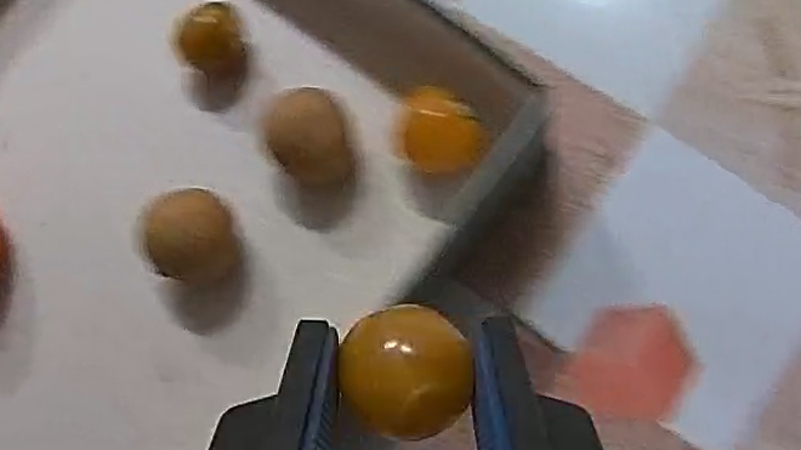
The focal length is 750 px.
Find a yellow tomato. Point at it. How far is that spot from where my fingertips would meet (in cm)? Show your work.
Where the fingertips would meet: pixel (407, 363), depth ~ 12.9 cm
Yellow tomato: pixel (408, 374), depth ~ 11.1 cm
Ahead = object depth - fingertip depth = 11.1 - 12.9 = -1.8 cm
Right of the fingertips ~ 0.0 cm
Down from the fingertips ~ -0.3 cm
Straight-line distance = sqrt(ahead**2 + right**2 + down**2) = sqrt((-1.8)**2 + 0.0**2 + (-0.3)**2) = 1.8 cm
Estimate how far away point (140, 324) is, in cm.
20.2
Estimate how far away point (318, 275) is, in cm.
19.7
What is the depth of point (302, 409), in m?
0.092
